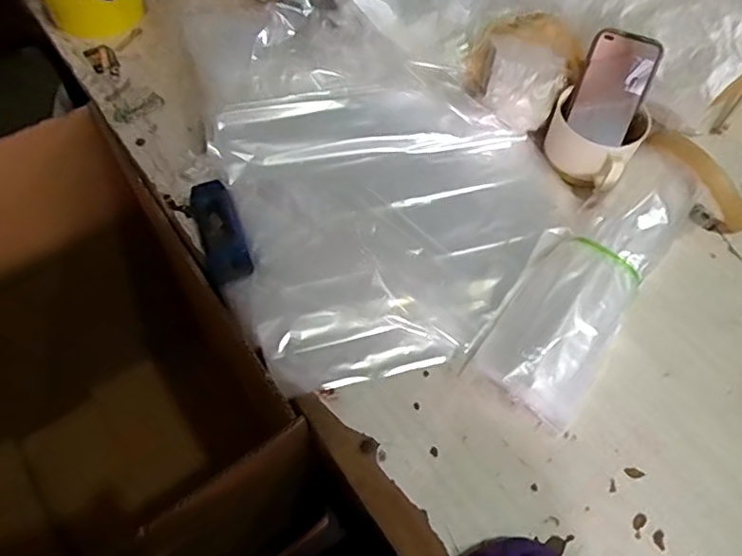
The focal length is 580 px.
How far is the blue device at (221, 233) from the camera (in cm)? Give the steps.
Edge pixels: (204, 182), (234, 281)
Actual size ≈ 11.8 cm
Apparent size = √((234 − 204)² + (281 − 182)²) = 103 px
Depth = focal length × actual size / apparent size = 580 × 11.8 / 103 = 66.4 cm
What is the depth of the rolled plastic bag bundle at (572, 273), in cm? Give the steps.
Edge pixels: (657, 153), (513, 398)
Actual size ≈ 31.2 cm
Apparent size = √((657 − 513)² + (398 − 153)²) = 284 px
Depth = focal length × actual size / apparent size = 580 × 31.2 / 284 = 63.7 cm
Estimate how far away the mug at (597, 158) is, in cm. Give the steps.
Edge pixels: (555, 105), (649, 133)
Actual size ≈ 12.2 cm
Apparent size = √((649 − 555)² + (133 − 105)²) = 98 px
Depth = focal length × actual size / apparent size = 580 × 12.2 / 98 = 72.2 cm
